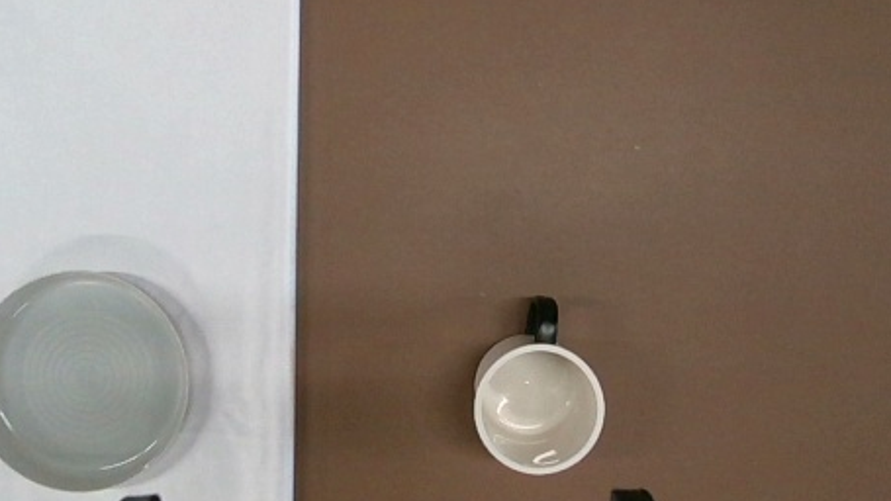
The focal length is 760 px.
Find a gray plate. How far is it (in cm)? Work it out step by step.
Location: (81, 380)
Edges: (82, 273), (82, 490)
Apparent size = 490 - 273 = 217 px
True size ~ 18.2 cm
Depth = focal length * true size / apparent size = 760 * 18.2 / 217 = 63.7 cm
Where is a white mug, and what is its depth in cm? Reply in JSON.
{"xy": [539, 404], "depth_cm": 63.0}
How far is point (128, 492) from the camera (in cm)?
64.4
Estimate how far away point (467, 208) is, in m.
0.634
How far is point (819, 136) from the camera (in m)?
0.628
